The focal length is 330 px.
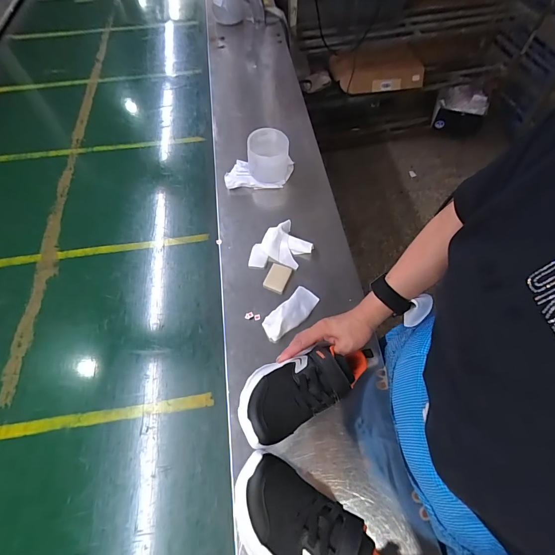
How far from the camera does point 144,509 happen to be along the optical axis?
0.474 metres

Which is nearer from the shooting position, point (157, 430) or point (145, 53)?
point (157, 430)

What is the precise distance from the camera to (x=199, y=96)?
1.006 m

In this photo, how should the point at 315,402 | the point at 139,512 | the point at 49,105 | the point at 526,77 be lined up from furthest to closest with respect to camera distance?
the point at 526,77 > the point at 49,105 > the point at 139,512 > the point at 315,402

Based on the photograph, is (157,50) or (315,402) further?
(157,50)

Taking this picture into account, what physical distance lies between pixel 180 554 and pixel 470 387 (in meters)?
0.450

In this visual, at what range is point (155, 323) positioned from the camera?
2.040ft

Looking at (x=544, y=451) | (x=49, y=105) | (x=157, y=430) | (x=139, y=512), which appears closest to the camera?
(x=544, y=451)

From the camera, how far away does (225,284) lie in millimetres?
635

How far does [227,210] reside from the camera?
29.23 inches

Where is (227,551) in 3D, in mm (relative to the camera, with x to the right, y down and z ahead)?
(-68, 372, 448)

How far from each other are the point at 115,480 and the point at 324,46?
165.9cm

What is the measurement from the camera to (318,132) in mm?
1665

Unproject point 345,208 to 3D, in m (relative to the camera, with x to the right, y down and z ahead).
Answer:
(0.330, -0.334, 1.603)

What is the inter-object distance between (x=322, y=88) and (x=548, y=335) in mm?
1602

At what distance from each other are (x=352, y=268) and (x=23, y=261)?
68.7 centimetres

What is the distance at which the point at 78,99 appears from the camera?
1.283m

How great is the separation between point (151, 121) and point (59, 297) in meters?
0.563

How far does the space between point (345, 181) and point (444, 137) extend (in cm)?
58.4

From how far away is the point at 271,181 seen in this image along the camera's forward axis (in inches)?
30.00

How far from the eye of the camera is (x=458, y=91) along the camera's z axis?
5.401 ft

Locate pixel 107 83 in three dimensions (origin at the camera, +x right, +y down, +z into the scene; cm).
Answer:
(-52.7, -60.3, 102.5)
